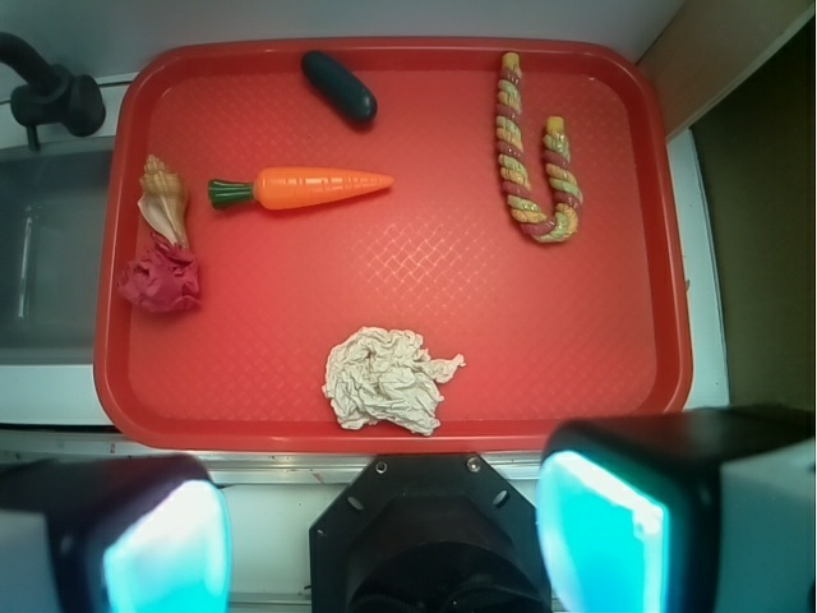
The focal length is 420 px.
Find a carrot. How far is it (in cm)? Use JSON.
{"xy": [313, 189], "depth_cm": 28.8}
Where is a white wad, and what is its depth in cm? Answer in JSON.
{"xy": [382, 379], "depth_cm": 27.0}
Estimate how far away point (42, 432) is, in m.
0.293
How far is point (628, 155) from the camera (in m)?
0.313
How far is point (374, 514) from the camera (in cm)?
26.4
